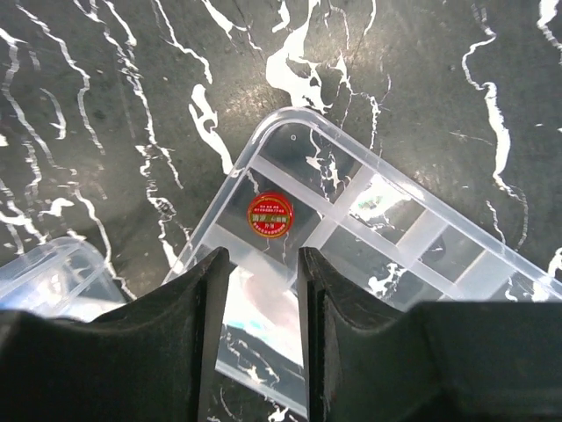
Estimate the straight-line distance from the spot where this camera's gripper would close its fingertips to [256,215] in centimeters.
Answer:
4.6

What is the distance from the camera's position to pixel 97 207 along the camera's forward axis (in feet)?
0.680

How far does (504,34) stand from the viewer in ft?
0.542

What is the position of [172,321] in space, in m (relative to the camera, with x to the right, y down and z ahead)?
(-0.023, 0.023, 0.073)

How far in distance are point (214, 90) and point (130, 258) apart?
0.384ft

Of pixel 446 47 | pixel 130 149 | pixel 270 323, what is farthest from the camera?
pixel 270 323

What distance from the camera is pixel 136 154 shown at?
7.70 inches

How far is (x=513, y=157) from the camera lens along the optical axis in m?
0.183

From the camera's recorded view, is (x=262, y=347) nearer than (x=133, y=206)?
No

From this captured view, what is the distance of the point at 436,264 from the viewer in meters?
0.205

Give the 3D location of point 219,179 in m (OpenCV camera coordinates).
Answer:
(-0.035, -0.020, 0.197)

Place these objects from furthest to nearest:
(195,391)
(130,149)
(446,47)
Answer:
(130,149), (446,47), (195,391)

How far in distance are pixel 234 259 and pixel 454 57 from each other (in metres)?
0.162

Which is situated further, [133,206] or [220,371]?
[220,371]

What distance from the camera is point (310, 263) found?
0.388ft

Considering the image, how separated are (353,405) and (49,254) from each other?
213 millimetres

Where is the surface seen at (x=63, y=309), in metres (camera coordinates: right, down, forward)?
(-0.133, 0.058, 0.208)

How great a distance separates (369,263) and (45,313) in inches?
7.53

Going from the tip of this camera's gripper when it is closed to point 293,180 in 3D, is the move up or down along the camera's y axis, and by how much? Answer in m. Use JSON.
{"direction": "up", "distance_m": 0.036}

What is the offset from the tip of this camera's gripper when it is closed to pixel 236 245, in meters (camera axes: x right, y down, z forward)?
(-0.019, 0.002, 0.060)

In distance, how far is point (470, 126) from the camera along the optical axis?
0.180 metres

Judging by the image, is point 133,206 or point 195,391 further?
point 133,206

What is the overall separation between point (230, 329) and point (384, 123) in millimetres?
160

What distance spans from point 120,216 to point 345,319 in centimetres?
18.0

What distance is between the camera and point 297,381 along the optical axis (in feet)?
0.789

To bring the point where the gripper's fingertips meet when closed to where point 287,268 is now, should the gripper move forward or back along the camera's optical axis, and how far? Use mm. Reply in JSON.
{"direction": "forward", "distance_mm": 63}

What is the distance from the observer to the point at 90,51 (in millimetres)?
179
